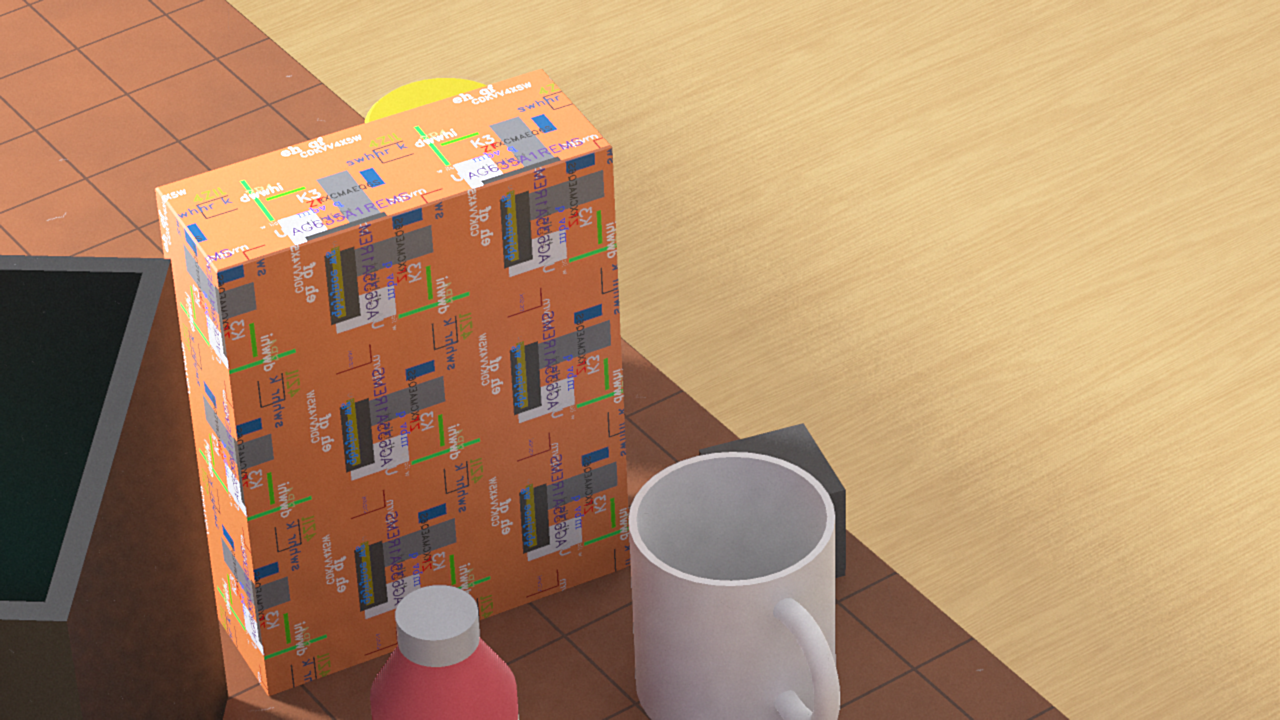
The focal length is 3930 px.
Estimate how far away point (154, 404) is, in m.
1.425
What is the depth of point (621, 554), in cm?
163.2
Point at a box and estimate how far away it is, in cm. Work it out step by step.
Pixel: (403, 371)
Edge pixels: (192, 414), (620, 350)
Span in pixels = √((620 − 192)² + (414 − 350)²) = 433 px
True span ≈ 17.2 cm
Depth = focal length × true span / span in pixels = 3930 × 17.2 / 433 = 156.1 cm
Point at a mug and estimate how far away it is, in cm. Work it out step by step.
Pixel: (738, 623)
Edge pixels: (632, 590), (834, 584)
Span in pixels = √((834 − 632)² + (590 − 584)²) = 202 px
True span ≈ 7.9 cm
Depth = focal length × true span / span in pixels = 3930 × 7.9 / 202 = 153.7 cm
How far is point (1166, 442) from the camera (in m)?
2.889
